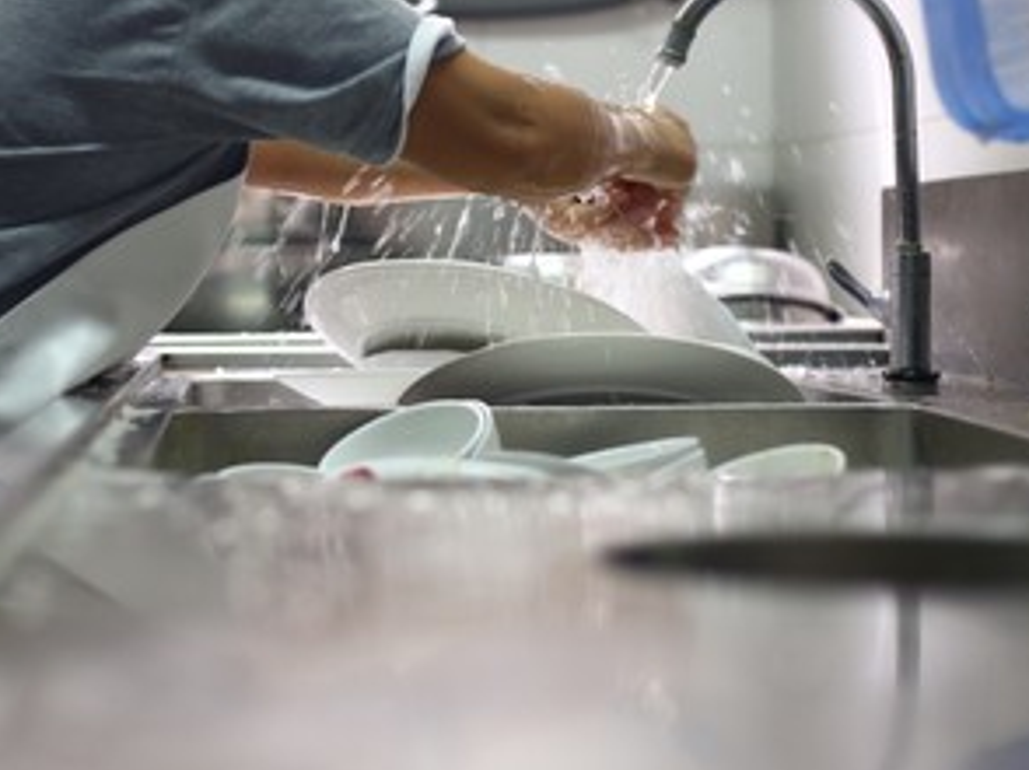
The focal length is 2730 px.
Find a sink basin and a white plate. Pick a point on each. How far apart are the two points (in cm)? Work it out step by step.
Sink basin: at (638, 425), depth ≈ 172.3 cm
White plate: at (607, 372), depth ≈ 176.2 cm
Gap across the image ≈ 3.7 cm
Depth gap = 176.2 - 172.3 = 3.9 cm
Distance = sqrt(gap across the image^2 + depth gap^2) = sqrt(3.7^2 + 3.9^2) = 5.4 cm
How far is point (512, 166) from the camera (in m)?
1.760
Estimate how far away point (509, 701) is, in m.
1.038
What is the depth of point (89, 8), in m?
1.662
